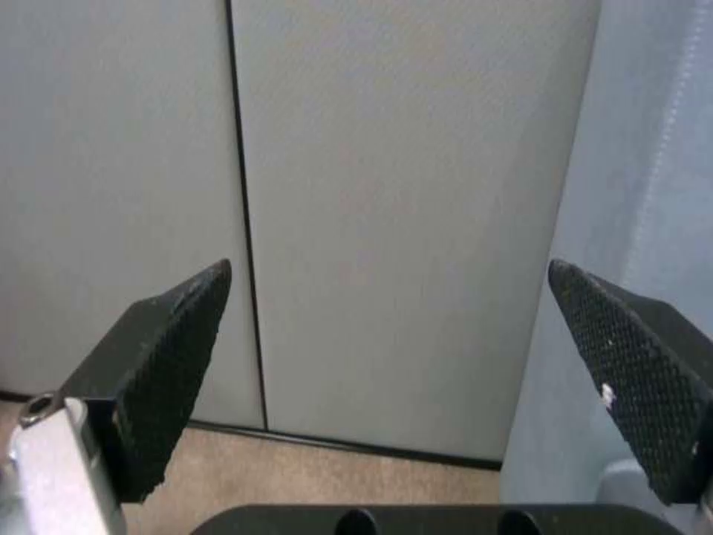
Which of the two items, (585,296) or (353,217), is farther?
(353,217)

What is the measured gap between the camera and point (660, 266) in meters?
0.25

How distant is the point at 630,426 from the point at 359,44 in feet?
1.18

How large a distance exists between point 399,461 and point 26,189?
0.66m

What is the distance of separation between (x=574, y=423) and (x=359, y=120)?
314 millimetres

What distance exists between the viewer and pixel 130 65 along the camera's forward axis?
16.37 inches

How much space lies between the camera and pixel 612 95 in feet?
0.99

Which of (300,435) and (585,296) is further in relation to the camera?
(300,435)

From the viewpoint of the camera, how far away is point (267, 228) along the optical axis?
47.8cm

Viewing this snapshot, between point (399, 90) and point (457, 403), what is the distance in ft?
1.19

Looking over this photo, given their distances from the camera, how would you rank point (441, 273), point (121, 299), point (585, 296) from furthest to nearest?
point (121, 299)
point (441, 273)
point (585, 296)

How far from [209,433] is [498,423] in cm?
51.3

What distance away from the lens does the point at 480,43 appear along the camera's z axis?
0.36 meters

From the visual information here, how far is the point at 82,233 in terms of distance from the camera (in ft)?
1.70

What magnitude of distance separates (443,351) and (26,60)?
0.59 meters

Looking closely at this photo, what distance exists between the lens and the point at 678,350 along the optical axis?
0.07 m

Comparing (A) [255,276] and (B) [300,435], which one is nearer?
(A) [255,276]

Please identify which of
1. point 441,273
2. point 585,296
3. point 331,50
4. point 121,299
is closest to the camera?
point 585,296

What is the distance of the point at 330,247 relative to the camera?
0.48m

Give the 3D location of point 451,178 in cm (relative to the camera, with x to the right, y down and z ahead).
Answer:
(10.7, -7.7, 41.8)

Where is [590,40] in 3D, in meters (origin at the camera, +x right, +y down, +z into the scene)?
(0.223, -0.164, 0.346)

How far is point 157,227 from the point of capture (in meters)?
0.50

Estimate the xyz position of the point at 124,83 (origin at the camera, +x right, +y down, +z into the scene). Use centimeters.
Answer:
(-27.7, -16.3, 42.5)
